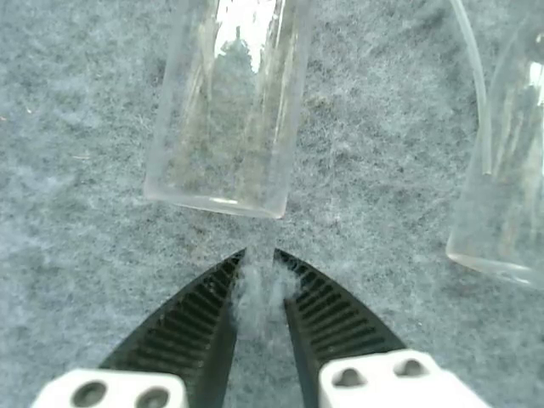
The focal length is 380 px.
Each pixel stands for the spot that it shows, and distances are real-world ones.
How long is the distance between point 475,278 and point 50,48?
17.1 centimetres

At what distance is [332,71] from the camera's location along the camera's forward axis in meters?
0.136

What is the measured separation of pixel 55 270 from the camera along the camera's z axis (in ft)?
0.441

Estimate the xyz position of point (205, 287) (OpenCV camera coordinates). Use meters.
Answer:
(-0.019, 0.024, 0.108)

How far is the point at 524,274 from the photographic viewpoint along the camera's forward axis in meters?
0.131

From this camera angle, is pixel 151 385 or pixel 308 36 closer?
pixel 151 385

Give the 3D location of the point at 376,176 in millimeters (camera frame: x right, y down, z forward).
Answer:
(37, -9, 134)

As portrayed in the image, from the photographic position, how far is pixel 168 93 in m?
0.137

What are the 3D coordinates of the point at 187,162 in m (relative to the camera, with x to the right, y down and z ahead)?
(-0.030, -0.014, 0.136)

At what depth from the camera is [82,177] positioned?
13.6 centimetres

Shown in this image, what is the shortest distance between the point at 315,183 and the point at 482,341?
0.255 feet

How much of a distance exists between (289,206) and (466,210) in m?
0.061

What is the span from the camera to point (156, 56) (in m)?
0.138

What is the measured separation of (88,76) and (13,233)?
0.203 ft

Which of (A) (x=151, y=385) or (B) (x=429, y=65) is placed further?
(B) (x=429, y=65)

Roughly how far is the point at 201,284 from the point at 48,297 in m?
0.064

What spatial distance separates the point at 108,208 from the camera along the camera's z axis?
135 mm

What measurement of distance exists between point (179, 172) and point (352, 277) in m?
0.070

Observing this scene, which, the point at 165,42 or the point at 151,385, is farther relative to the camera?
the point at 165,42

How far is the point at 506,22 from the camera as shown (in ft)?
0.447

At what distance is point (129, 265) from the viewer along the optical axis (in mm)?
134
